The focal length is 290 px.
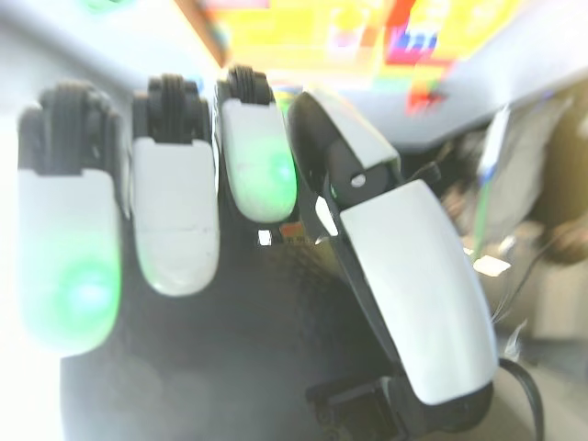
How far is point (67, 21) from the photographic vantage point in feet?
0.85

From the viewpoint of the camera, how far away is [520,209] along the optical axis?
1271 mm

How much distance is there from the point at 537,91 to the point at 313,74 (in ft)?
1.02

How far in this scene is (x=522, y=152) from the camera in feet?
3.92

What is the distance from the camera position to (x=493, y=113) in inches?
18.77

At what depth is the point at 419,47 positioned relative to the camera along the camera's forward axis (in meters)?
0.22

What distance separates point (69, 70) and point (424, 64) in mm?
409

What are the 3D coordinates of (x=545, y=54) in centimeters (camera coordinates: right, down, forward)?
(25.5, -18.7, 28.0)

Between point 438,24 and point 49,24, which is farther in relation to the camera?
point 49,24

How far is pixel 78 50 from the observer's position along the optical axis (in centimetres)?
31.7

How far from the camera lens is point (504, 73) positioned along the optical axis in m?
0.33

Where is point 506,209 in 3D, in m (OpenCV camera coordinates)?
(0.945, -0.124, 1.278)

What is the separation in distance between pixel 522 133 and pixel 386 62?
1.30 metres

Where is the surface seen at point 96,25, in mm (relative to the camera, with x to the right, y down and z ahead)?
(-193, -204, 266)

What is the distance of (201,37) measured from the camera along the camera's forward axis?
0.24 metres

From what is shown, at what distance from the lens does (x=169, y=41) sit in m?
0.30

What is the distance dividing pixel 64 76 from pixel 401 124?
55.2cm

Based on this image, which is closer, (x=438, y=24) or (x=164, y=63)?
(x=438, y=24)

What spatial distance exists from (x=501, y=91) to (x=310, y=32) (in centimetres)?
29.4

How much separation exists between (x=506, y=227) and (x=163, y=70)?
4.913 ft

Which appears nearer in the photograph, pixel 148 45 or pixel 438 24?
pixel 438 24
